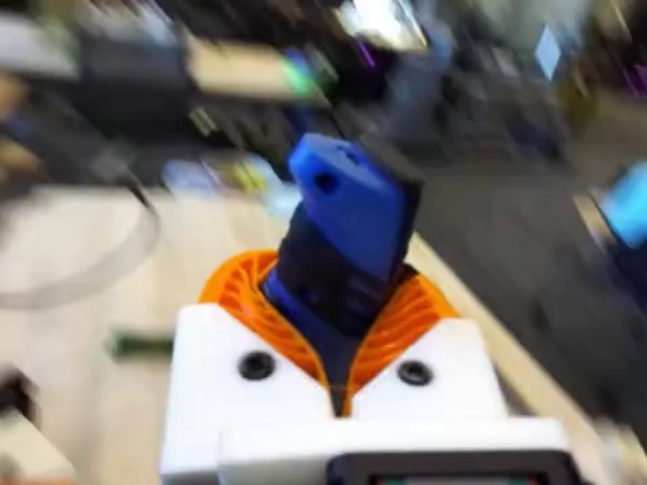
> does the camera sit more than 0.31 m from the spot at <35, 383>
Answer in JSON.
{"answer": true}
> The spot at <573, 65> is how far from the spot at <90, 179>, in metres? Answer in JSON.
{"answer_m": 4.77}
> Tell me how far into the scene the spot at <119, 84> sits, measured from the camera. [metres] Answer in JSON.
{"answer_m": 1.97}
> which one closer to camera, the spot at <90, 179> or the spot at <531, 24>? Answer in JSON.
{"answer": "spot at <90, 179>"}
